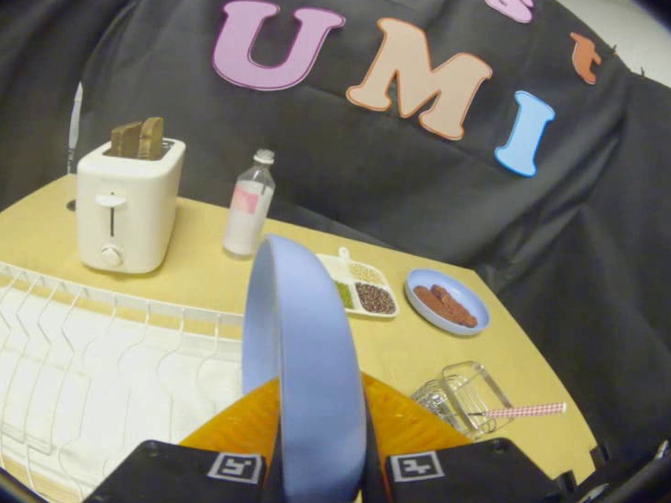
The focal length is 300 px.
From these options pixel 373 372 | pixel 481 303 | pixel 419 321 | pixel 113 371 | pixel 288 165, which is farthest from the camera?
pixel 288 165

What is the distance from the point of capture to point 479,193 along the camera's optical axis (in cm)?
87.5

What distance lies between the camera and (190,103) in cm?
63.2

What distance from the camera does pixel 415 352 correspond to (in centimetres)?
45.9

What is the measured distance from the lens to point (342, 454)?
0.077 metres

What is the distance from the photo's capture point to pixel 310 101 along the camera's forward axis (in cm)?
68.7

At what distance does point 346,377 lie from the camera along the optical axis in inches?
3.82

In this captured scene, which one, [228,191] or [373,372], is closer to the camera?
[373,372]

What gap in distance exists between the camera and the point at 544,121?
2.429 ft

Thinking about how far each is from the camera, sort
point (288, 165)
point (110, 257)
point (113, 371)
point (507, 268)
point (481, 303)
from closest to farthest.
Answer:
point (113, 371) < point (110, 257) < point (481, 303) < point (288, 165) < point (507, 268)

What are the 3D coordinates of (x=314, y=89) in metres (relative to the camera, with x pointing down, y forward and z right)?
(-0.476, 0.670, -0.051)

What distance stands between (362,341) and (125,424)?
356 millimetres

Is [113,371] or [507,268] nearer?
[113,371]

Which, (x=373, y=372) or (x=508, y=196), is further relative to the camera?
(x=508, y=196)

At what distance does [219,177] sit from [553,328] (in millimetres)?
1294

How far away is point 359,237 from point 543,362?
67.0 centimetres

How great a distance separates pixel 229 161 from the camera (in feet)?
2.481

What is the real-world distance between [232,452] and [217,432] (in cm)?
1.4

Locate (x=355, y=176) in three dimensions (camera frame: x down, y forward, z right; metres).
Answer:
(-0.242, 0.827, 0.058)

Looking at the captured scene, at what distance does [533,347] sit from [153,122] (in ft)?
2.986

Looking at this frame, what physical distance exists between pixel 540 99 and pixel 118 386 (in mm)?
1253

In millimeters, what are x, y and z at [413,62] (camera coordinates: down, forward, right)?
(-584, 639, 212)

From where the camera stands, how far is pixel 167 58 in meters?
0.525
